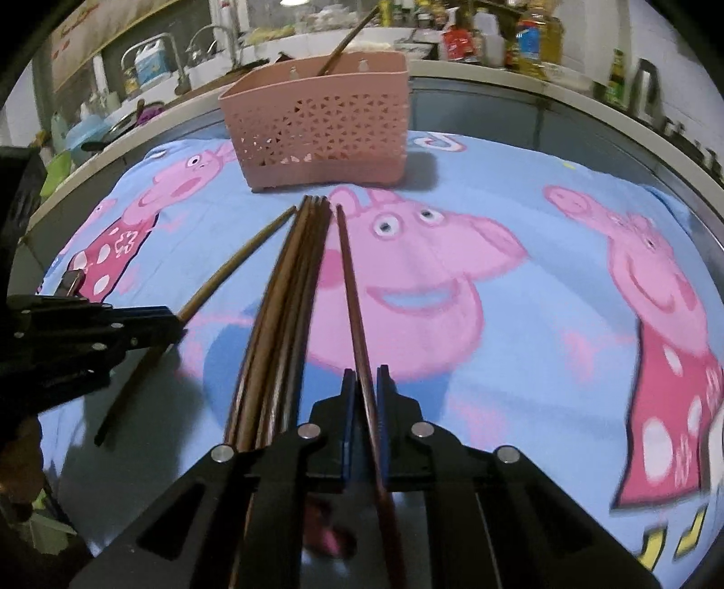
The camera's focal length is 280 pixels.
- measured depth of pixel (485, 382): 12.3 cm.
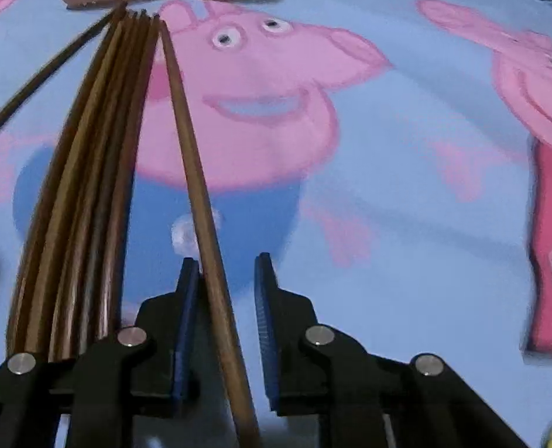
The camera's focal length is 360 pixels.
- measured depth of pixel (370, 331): 12.5 cm.
